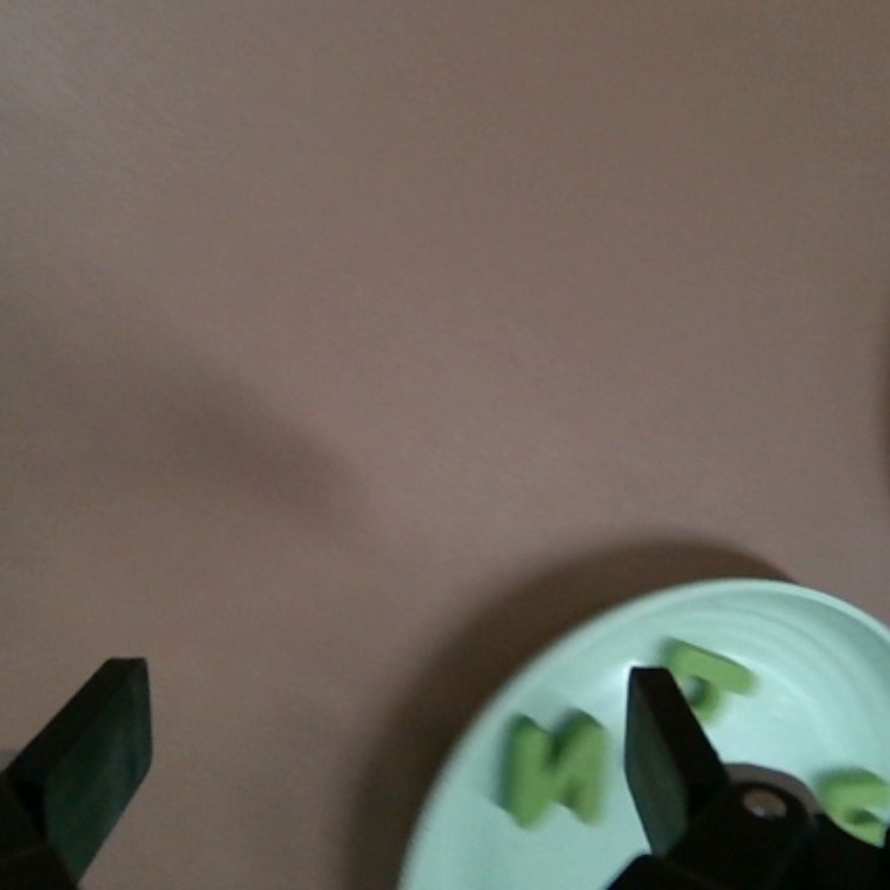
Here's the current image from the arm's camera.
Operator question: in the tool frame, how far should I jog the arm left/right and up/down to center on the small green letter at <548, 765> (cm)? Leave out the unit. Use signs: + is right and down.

[4.4, 6.3]

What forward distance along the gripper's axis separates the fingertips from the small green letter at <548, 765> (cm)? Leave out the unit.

8.7

